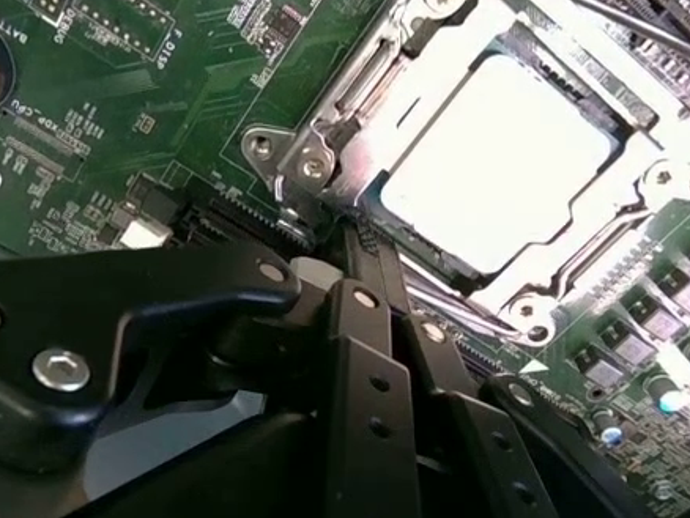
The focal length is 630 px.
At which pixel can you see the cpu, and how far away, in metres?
(506, 158), 0.149 metres

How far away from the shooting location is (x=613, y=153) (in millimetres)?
151

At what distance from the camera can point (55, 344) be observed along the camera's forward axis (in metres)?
0.075

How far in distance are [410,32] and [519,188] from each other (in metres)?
0.045

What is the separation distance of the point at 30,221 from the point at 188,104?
0.054 m

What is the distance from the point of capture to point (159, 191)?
0.140 metres

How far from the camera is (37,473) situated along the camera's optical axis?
70 millimetres

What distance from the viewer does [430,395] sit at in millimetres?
106

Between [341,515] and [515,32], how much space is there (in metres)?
0.111

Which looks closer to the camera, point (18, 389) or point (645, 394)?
point (18, 389)

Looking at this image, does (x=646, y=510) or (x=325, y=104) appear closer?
(x=646, y=510)

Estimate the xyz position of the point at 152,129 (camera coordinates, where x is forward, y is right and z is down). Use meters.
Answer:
(0.150, -0.047, -0.031)

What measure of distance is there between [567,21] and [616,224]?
51mm

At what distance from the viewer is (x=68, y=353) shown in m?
0.074

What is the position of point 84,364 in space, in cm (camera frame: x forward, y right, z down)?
(7.4, -3.2, 1.3)

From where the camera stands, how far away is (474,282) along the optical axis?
16.8cm

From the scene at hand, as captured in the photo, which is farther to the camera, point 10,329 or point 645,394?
point 645,394

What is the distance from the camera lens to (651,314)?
0.570ft
